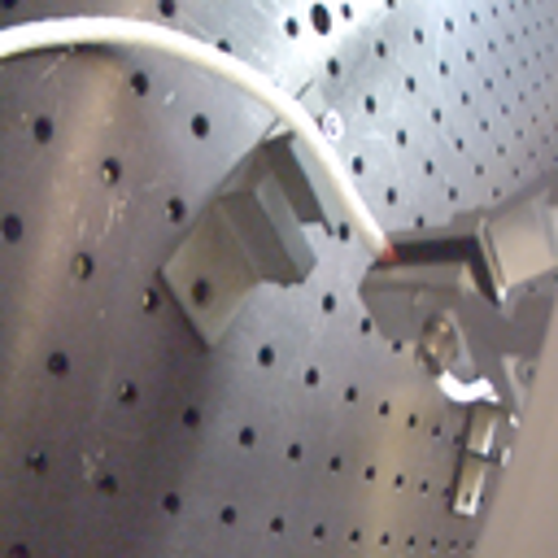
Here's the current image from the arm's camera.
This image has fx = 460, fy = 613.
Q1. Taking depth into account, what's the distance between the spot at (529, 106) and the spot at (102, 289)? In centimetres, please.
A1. 32.7 centimetres

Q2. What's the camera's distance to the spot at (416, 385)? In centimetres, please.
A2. 23.4 centimetres

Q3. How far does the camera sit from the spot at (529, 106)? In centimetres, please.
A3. 31.7 centimetres

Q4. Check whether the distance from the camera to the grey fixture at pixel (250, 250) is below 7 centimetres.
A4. no

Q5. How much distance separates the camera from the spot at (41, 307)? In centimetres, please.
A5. 12.7 centimetres

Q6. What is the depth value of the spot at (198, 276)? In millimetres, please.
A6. 155 millimetres

